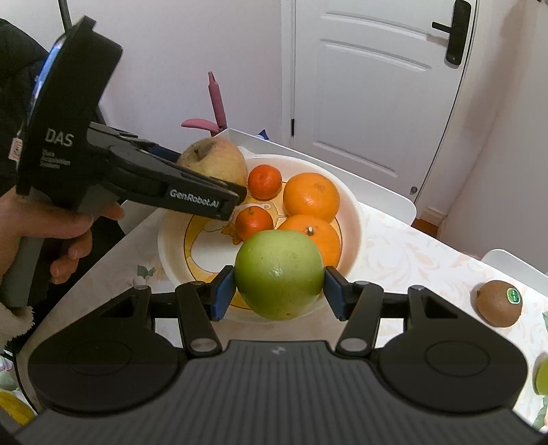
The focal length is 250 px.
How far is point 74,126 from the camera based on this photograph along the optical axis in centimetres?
8.5

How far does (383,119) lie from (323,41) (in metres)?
0.444

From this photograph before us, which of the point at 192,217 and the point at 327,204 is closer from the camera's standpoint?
the point at 327,204

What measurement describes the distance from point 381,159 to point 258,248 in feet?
3.954

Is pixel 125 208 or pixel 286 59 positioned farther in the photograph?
pixel 286 59

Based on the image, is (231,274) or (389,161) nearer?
(231,274)

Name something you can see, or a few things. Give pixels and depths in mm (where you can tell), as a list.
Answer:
- russet apple [214,161]: 210 mm
- green sticker [513,295]
- patterned tablecloth [411,260]: 239 mm
- green apple [279,274]: 115 mm

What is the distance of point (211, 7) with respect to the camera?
2.080 ft

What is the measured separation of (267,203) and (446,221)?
3.778 feet

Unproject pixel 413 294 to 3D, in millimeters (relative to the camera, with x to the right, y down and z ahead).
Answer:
(49, 30, 79)

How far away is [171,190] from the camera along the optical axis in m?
0.128

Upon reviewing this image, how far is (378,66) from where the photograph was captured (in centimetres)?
87.8

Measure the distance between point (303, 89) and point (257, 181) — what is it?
1068 millimetres

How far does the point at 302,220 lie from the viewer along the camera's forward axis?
0.209 m

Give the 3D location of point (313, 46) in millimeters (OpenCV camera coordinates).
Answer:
(162, -744, 976)

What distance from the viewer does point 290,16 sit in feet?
2.978

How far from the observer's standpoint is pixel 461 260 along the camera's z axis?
9.17 inches

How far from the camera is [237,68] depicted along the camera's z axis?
2.938 feet
